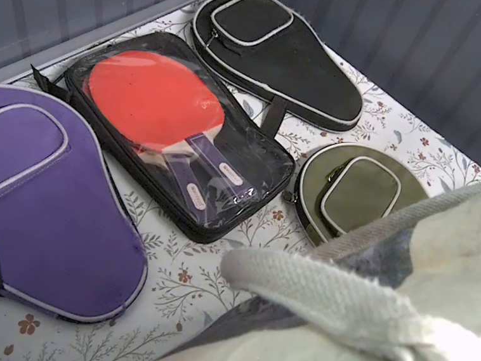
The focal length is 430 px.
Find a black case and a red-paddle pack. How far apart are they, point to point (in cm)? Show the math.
Black case: pixel (247, 147), depth ≈ 52.7 cm
Red-paddle pack: pixel (171, 123), depth ≈ 50.7 cm
Offset across the image ≈ 9.2 cm
Depth offset = 52.7 − 50.7 = 2.0 cm
Straight-line distance = √(offset across the image² + depth offset²) = √(9.2² + 2.0²) = 9.4 cm
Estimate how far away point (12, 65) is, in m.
0.52
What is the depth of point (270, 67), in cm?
61.7
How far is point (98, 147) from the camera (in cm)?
46.5
